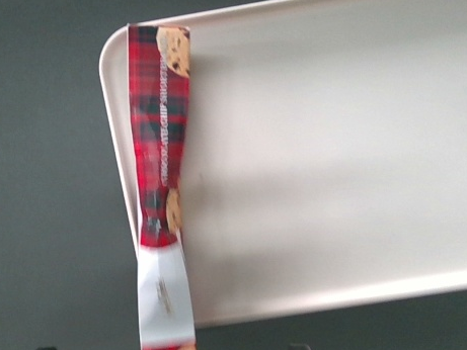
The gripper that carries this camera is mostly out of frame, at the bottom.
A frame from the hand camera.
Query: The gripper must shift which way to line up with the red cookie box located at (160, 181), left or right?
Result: left
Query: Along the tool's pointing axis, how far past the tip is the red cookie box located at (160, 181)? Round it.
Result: ~15 centimeters
